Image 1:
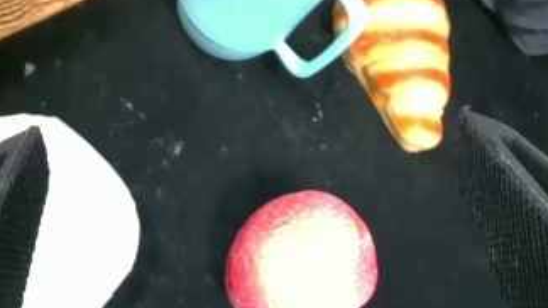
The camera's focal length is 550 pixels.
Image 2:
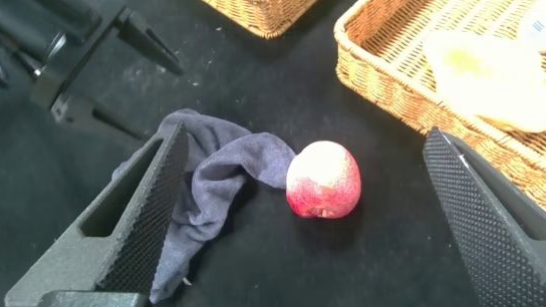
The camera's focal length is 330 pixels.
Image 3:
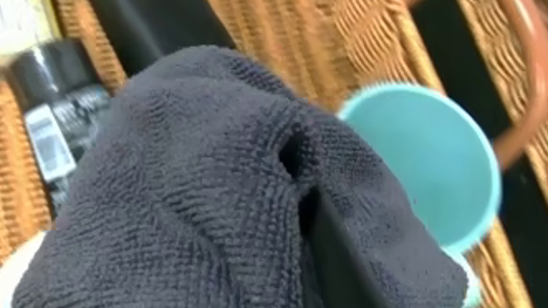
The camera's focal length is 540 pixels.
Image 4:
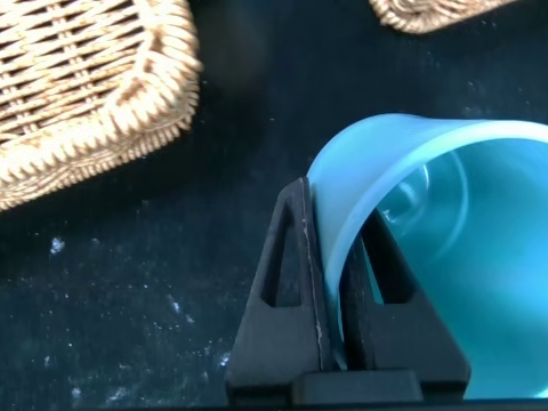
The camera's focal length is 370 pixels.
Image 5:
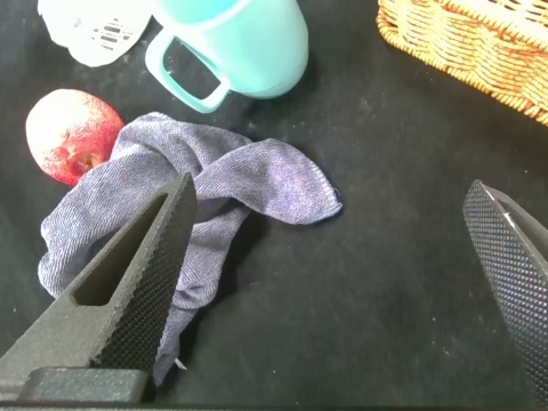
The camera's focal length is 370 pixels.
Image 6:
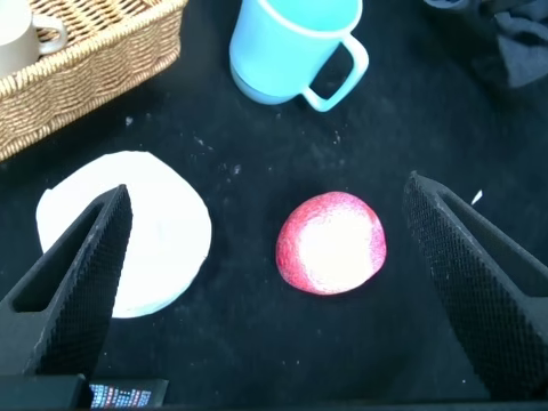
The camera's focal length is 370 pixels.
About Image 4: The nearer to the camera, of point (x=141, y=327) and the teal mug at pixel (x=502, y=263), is the teal mug at pixel (x=502, y=263).
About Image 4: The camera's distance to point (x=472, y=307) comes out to 12.7 cm.
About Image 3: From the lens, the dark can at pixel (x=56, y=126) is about 26.9 cm away.
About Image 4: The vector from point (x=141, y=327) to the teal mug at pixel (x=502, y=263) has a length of 14.8 cm.
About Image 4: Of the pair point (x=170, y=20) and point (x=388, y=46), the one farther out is point (x=388, y=46).
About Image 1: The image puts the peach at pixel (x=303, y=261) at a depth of 24.4 cm.
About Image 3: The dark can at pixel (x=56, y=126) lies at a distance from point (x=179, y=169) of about 21.2 cm.
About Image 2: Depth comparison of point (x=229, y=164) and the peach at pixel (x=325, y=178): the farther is point (x=229, y=164).
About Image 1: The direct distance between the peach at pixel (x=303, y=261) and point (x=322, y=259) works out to 0.9 cm.
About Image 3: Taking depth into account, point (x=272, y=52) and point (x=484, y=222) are 17.9 cm apart.
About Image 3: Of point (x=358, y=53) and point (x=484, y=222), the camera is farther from point (x=358, y=53).
